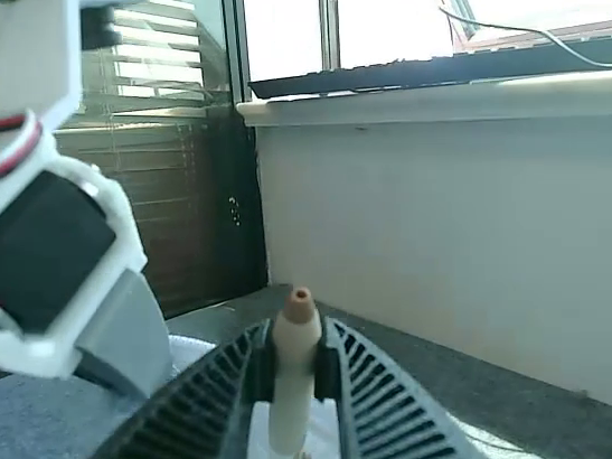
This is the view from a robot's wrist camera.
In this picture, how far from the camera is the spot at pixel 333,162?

61.7 centimeters.

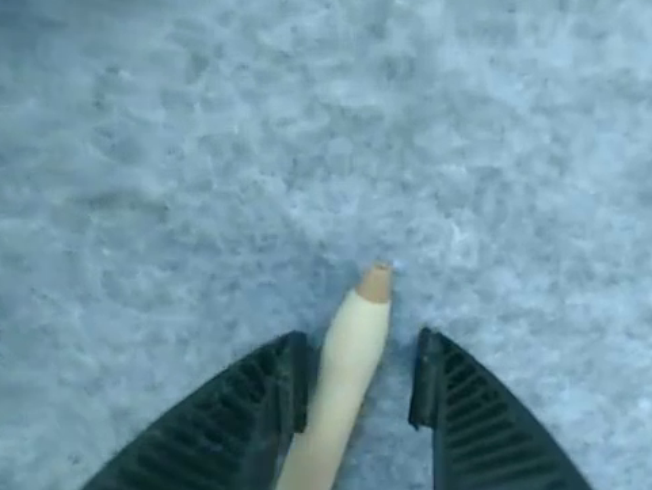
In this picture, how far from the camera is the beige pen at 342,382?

11.8 centimeters.

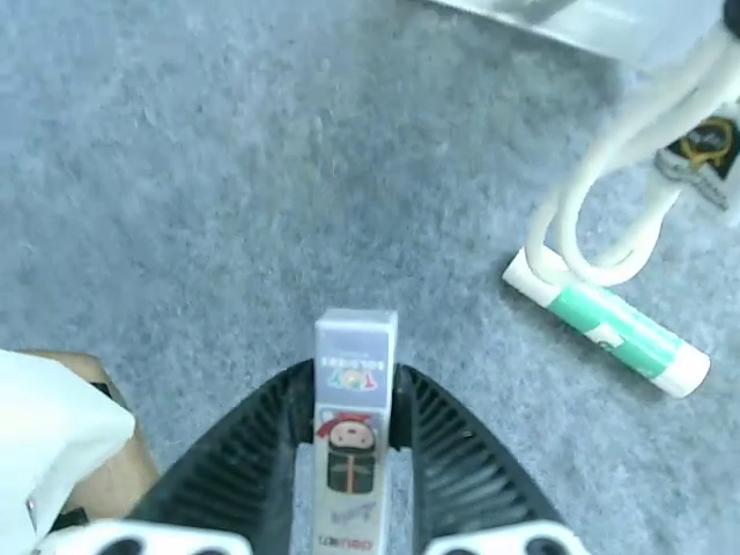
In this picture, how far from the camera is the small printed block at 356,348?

10.9 centimeters.

